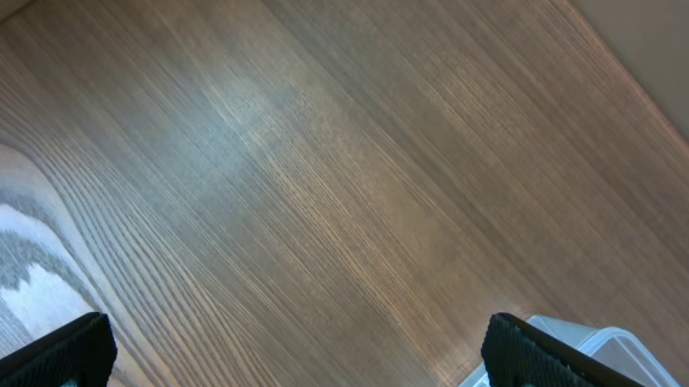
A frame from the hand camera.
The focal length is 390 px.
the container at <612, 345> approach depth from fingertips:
15.6 cm
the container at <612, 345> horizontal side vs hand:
Right
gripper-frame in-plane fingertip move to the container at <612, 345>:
Right 24.8 cm / down 17.5 cm
